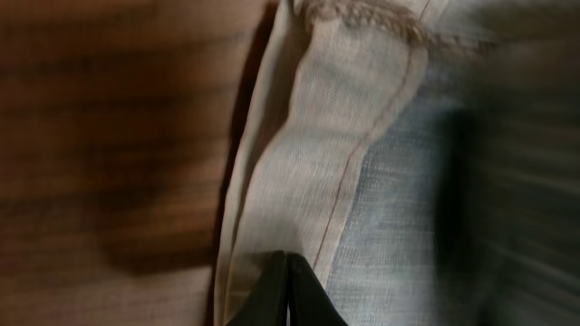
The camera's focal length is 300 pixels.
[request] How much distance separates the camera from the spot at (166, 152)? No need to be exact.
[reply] ~8 centimeters
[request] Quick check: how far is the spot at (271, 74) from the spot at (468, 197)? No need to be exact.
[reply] ~9 centimeters
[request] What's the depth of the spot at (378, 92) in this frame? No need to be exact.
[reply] ~10 centimeters
